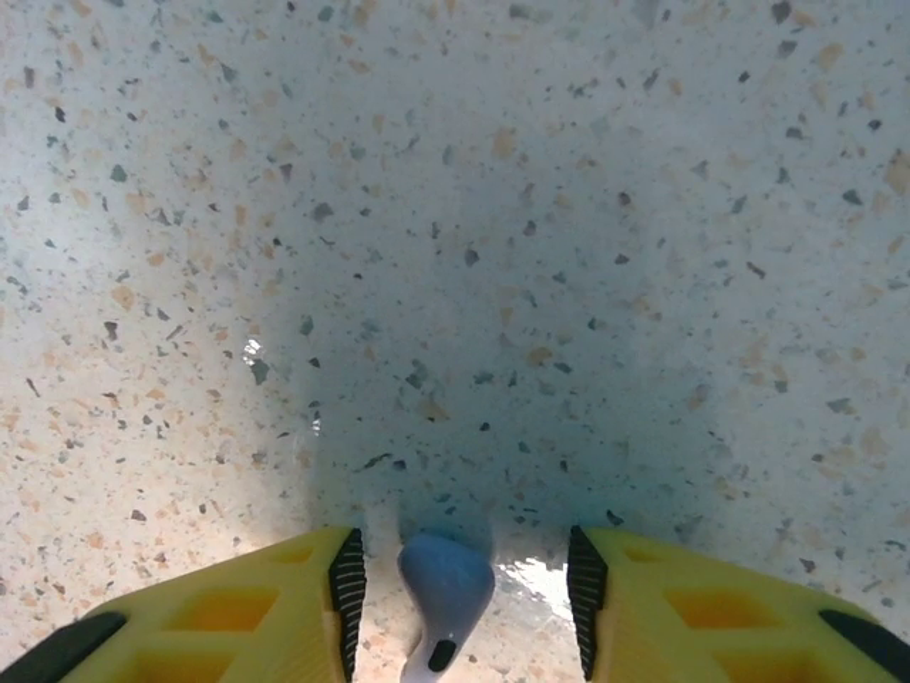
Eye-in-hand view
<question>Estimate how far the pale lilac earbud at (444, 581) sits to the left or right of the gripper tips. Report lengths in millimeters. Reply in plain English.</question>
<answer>It's 3 millimetres left.</answer>
